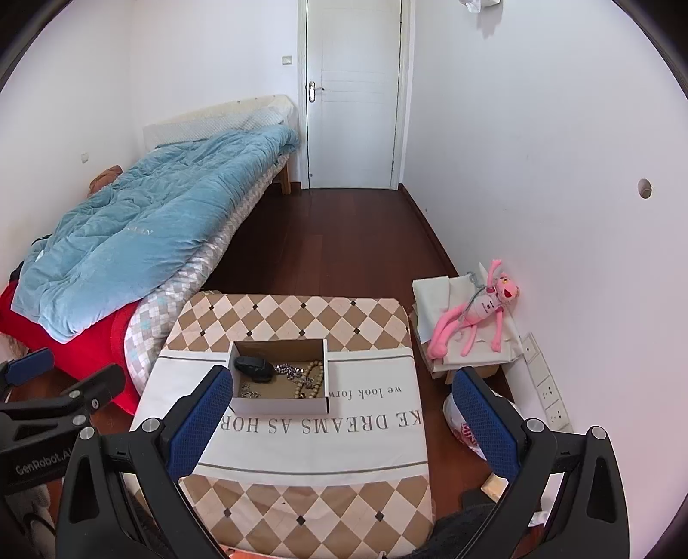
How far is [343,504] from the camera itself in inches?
12.48

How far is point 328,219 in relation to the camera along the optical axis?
1933 millimetres

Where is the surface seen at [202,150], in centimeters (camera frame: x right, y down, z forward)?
(-104.4, -106.4, 158.3)

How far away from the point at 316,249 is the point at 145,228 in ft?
3.660

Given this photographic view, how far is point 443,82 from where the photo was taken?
3.815 feet

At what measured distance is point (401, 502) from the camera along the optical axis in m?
0.316

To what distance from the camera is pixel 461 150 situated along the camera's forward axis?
3.753 ft

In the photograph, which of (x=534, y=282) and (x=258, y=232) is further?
(x=258, y=232)

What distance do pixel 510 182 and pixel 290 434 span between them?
3.477ft

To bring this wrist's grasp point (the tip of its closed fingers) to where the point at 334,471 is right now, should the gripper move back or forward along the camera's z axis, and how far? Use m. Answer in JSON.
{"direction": "forward", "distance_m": 0.230}

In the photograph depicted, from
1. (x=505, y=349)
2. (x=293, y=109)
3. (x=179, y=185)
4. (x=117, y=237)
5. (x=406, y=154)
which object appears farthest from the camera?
(x=406, y=154)

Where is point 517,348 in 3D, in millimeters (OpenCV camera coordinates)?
(626, 200, 781)

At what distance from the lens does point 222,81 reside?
1593mm

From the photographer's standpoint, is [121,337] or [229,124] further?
[229,124]

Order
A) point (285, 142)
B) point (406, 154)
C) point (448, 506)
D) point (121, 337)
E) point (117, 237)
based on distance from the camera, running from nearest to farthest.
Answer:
point (121, 337), point (117, 237), point (448, 506), point (285, 142), point (406, 154)

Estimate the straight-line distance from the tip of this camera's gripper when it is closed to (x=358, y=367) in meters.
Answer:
0.405

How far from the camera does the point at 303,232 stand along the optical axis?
1.795m

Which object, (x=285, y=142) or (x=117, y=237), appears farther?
(x=285, y=142)

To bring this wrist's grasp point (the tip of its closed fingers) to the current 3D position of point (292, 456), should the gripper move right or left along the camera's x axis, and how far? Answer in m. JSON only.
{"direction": "left", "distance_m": 0.084}

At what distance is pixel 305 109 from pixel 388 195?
1113 mm

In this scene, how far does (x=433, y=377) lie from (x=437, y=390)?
5.6 centimetres

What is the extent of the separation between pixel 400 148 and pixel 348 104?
636 millimetres

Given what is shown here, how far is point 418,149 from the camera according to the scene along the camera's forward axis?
1.823 meters

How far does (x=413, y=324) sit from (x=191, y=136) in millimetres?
2364

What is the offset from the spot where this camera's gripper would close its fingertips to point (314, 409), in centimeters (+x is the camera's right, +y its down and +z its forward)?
(-4.7, 16.3, 29.1)

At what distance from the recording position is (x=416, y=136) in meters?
1.798

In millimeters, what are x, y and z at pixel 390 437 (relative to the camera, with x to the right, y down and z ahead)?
(84, 251, 407)
